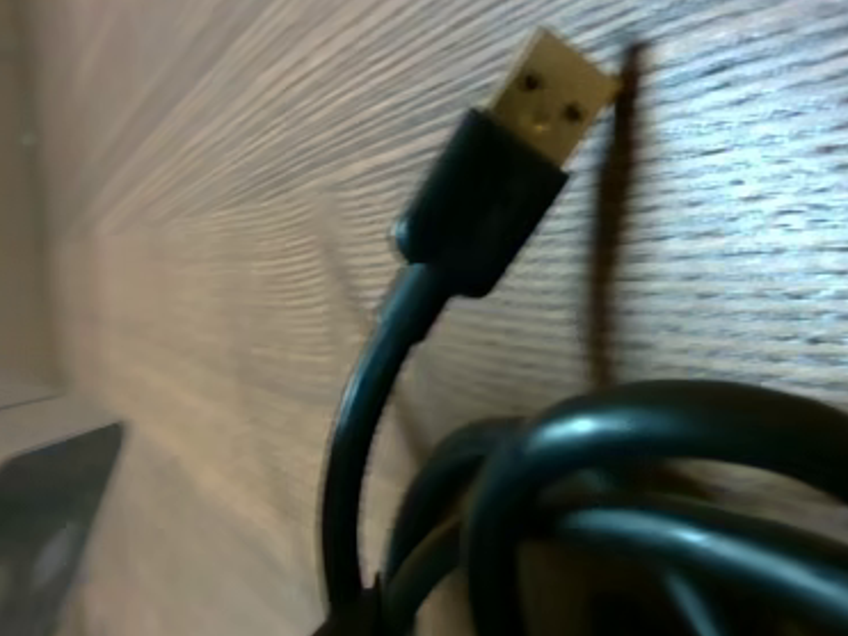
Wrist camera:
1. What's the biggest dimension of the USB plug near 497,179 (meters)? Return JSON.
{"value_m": 0.030}
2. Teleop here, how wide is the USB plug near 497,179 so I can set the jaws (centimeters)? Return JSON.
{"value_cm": 1.4}
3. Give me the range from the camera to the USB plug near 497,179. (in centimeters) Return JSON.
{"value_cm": 8.5}
